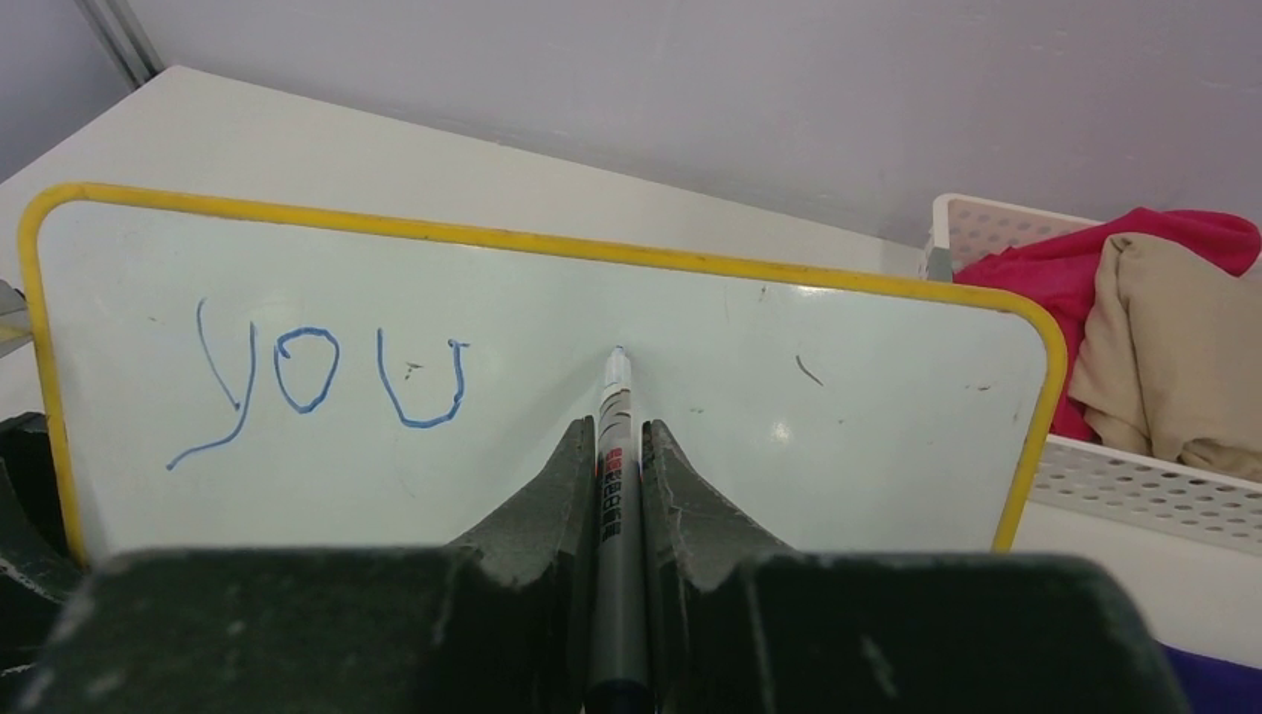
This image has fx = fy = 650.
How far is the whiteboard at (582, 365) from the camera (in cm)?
22.3
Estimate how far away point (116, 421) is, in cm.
23.0
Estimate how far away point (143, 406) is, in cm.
22.8
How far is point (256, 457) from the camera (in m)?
0.233
